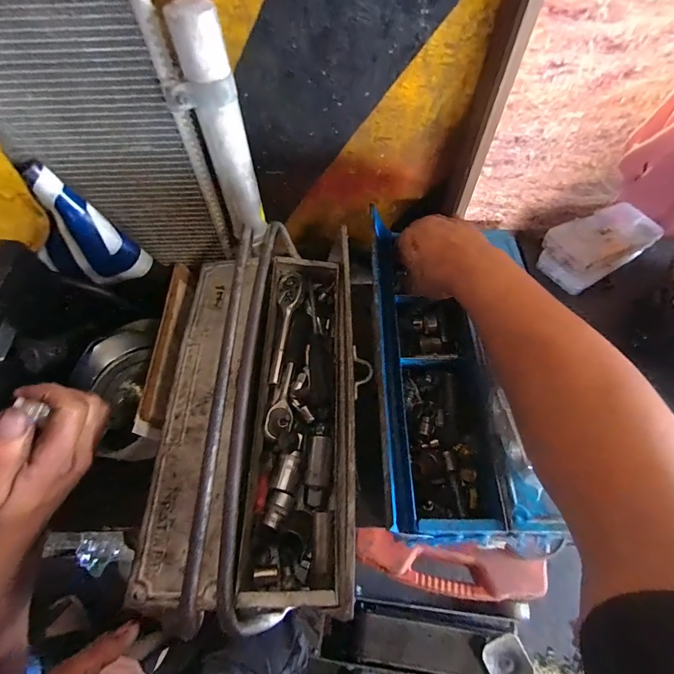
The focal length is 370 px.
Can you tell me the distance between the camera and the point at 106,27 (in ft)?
0.969

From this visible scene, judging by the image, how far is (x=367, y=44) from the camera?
1.212ft

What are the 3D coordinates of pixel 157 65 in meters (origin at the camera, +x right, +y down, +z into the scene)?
(-0.152, -0.229, 0.314)

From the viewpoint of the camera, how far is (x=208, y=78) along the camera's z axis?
12.29 inches

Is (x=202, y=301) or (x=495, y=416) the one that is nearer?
(x=495, y=416)

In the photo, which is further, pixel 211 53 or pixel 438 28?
pixel 438 28

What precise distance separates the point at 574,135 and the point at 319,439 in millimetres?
424

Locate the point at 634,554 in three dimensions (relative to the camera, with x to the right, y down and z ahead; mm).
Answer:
(159, 116, 198)

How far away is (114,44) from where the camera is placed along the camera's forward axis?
306mm

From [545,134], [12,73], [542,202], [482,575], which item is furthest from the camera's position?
[482,575]

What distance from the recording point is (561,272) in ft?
1.460

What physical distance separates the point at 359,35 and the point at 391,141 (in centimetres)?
12.1

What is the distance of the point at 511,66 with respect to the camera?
0.336m

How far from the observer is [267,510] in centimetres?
34.1

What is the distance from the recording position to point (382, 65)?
15.25 inches

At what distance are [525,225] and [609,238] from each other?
9.9 cm

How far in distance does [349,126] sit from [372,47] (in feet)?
0.273

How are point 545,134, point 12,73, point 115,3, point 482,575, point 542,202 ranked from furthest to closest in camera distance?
1. point 482,575
2. point 542,202
3. point 545,134
4. point 12,73
5. point 115,3

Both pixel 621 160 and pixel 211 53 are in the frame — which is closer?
pixel 211 53

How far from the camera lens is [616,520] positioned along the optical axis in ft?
0.683

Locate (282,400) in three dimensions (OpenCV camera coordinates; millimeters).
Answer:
(-57, 67, 389)

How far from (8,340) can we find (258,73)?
37.1cm

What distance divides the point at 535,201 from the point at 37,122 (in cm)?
55.8
